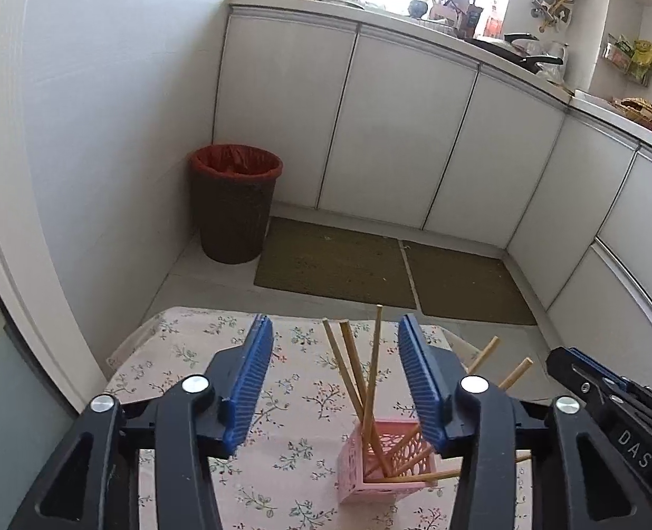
camera to the pink basket at pixel 380,468 distance pls

About 0.290 m from the camera.

Tell me the distance from the camera to the bin at pixel 235,201.

Around 0.821 m.

Estimate the camera's range to the little table at pixel 169,362.

Depth: 0.389 m.

Please determine whether the chopsticks at pixel 373,373 is closer to the camera than the spot at pixel 428,274.

Yes.

